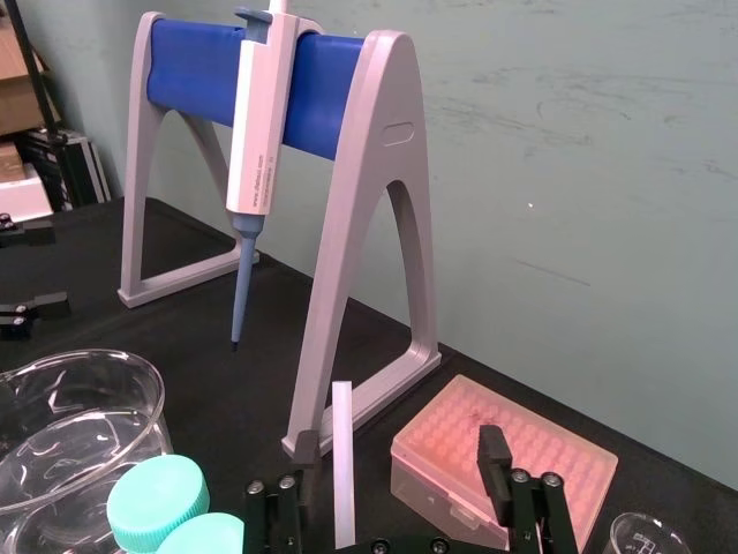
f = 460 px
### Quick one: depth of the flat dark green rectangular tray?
not in frame

### Which is at a greater distance from the camera, the point at (x=8, y=185) or the thin white translucent stirring rod?
the point at (x=8, y=185)

